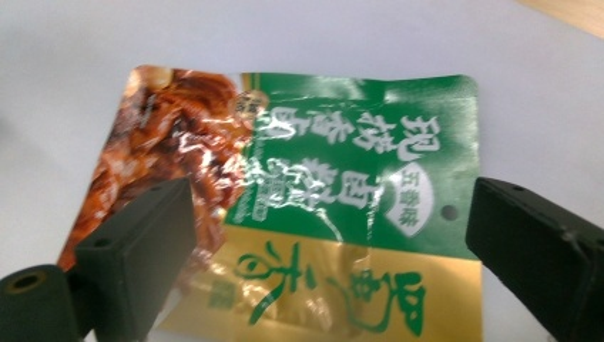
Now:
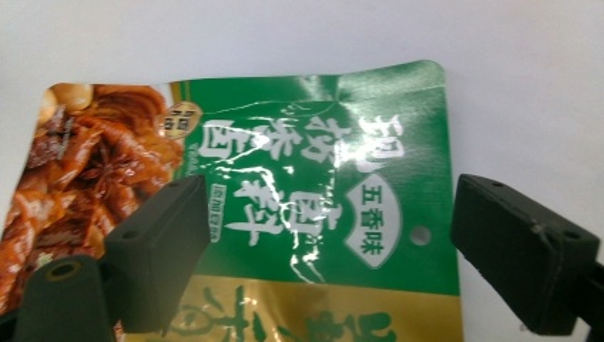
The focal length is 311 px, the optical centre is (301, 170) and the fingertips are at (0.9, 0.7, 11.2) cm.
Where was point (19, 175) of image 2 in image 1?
[106, 138]
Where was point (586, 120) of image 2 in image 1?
[590, 136]
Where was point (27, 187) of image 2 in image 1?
[112, 149]
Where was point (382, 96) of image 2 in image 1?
[423, 101]
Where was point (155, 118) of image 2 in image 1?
[229, 101]
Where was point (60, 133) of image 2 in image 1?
[143, 106]
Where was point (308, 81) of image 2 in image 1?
[361, 84]
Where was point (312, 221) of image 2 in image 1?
[360, 196]
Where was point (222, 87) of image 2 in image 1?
[288, 81]
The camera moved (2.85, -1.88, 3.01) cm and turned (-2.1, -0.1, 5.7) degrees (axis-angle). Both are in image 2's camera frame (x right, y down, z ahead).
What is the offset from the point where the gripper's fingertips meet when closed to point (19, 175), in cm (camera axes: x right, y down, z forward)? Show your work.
Same point in image 1: (106, 138)
Lens distortion: small
Corrected for the turn = (106, 138) rotated by (2.1, 0.1, -5.7) degrees = (103, 146)
Parallax in x = 103 - 19 = 84 px
Pixels from centre = 103 - 301 = -198 px
Depth = (focal length * move right - pixels from centre * move ahead) / parallax = (311 * 2.85 - (-198) * 3.01) / 84 = (886.35 - (-595.98)) / 84 = 1482.33 / 84 = 17.6 cm
Right of the camera: about -16.2 cm
Down from the camera: about 0.3 cm
From the fingertips = (right, down, depth) - fingertips = (-16.2, 0.3, 17.6) - (0.9, 0.7, 11.2) = (-17.1, -0.4, 6.4) cm
Would closing now pinch that exact spot? no
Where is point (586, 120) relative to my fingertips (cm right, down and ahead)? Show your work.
Same point in image 1: (590, 136)
Lens distortion: small
Corrected for the turn = (590, 136) rotated by (2.1, 0.1, -5.7) degrees = (587, 96)
Parallax in y = 96 - 120 = -24 px
Pixels from centre = 96 - 170 = -74 px
Depth = (focal length * move down - pixels from centre * move ahead) / parallax = (311 * (-1.88) - (-74) * 3.01) / (-24) = (-584.68 - (-222.74)) / (-24) = -361.94 / (-24) = 15.1 cm
Right of the camera: about 14.0 cm
Down from the camera: about -2.5 cm
From the fingertips = (right, down, depth) - fingertips = (14.0, -2.5, 15.1) - (0.9, 0.7, 11.2) = (13.1, -3.2, 3.9) cm
Would closing now pinch that exact spot? no
